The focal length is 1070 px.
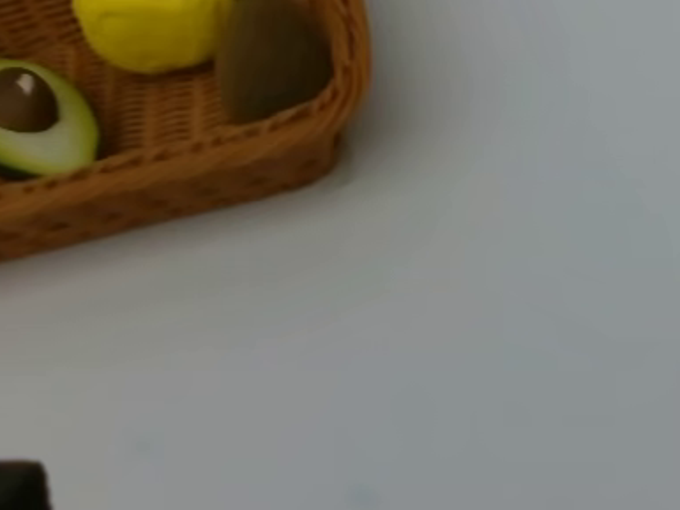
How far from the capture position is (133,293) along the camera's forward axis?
19.73 inches

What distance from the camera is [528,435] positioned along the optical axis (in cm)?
41.3

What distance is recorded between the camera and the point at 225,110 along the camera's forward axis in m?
0.504

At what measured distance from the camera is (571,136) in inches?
18.96

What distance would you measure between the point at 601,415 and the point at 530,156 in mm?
129

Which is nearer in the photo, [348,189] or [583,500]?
[583,500]

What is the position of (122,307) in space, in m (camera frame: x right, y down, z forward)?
(-0.099, 0.024, 0.498)

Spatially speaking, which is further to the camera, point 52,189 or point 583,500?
point 52,189

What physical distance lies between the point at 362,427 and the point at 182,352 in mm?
93

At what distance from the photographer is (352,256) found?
0.479 m

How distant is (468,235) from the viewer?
0.468m

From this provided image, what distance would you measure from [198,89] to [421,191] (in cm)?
13.8

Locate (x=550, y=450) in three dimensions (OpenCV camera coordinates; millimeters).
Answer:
(80, 74, 407)

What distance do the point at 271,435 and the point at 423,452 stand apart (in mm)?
65

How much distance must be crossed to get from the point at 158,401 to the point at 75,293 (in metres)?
0.077

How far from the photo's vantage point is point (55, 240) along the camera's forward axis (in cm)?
51.6

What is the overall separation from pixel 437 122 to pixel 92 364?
19.2cm

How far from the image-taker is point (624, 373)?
0.415 m

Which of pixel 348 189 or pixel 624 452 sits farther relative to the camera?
pixel 348 189

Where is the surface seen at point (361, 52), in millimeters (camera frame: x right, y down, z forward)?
(9, -87, 456)

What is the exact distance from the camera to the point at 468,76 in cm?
51.6
